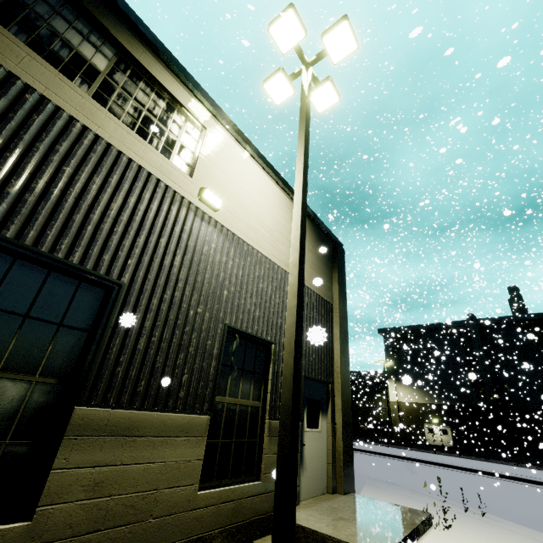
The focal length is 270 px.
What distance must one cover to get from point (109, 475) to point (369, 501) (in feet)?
20.1

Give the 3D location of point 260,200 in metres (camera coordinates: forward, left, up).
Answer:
(6.99, 0.27, 1.82)

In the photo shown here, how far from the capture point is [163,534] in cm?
348

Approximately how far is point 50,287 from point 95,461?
2.08 meters

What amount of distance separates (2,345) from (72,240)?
52.4 inches

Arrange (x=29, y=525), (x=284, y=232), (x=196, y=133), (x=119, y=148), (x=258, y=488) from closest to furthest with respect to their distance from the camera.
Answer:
(x=29, y=525) < (x=119, y=148) < (x=258, y=488) < (x=196, y=133) < (x=284, y=232)

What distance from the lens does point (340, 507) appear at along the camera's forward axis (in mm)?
5707

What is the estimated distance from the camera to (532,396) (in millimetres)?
31469

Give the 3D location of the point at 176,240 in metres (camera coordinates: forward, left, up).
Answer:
(4.65, 1.62, 0.53)

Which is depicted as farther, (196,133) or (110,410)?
(196,133)

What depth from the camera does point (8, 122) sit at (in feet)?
10.3

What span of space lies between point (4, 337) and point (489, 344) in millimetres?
46491

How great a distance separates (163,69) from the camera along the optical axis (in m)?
5.28

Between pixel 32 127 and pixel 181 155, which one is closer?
pixel 32 127

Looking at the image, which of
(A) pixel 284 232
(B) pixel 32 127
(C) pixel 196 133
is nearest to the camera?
(B) pixel 32 127

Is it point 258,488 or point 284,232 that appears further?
point 284,232

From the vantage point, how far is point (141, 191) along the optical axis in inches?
170

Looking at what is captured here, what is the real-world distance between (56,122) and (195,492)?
544cm

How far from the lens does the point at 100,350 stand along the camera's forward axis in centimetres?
333

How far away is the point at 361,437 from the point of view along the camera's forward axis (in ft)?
110

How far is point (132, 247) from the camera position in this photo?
4.00 m

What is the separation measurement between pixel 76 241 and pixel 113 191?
956mm

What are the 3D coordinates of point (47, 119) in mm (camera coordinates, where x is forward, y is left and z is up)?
(3475, 2872, 1949)
